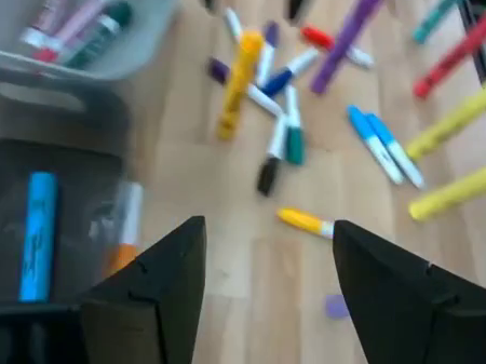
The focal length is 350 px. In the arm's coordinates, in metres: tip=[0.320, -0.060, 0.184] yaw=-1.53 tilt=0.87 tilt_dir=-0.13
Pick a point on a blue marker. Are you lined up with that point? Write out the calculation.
Blue marker: at (35, 234)
Spot straight below the gripper: (209, 309)
Gap right in the image ≈ -0.128 m
Gap up in the image ≈ 0.043 m
Image right, in the arm's axes = (cos(yaw), sin(yaw)) = (cos(-1.53), sin(-1.53)) = (0.041, -0.999)
Image up, in the arm's axes = (-sin(yaw), cos(yaw)) = (0.999, 0.041)
Move = gap right × image right + gap up × image up = -0.128 × (0.041, -0.999) + 0.043 × (0.999, 0.041) = (0.038, 0.130) m
Target = tip + move = (0.320, -0.060) + (0.038, 0.130) = (0.358, 0.070) m
Distance to move = √(0.038² + 0.130²) = 0.135 m
Lined up (within 0.02 m)? 0.135 ≥ 0.02, so no
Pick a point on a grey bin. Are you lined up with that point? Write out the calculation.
Grey bin: at (79, 18)
Spot straight below the gripper: (209, 309)
Gap right in the image ≈ -0.139 m
Gap up in the image ≈ 0.248 m
Image right, in the arm's axes = (cos(yaw), sin(yaw)) = (cos(-1.53), sin(-1.53)) = (0.041, -0.999)
Image up, in the arm's axes = (-sin(yaw), cos(yaw)) = (0.999, 0.041)
Move = gap right × image right + gap up × image up = -0.139 × (0.041, -0.999) + 0.248 × (0.999, 0.041) = (0.242, 0.149) m
Target = tip + move = (0.320, -0.060) + (0.242, 0.149) = (0.562, 0.089) m
Distance to move = √(0.242² + 0.149²) = 0.284 m
Lined up (within 0.02 m)? 0.284 ≥ 0.02, so no
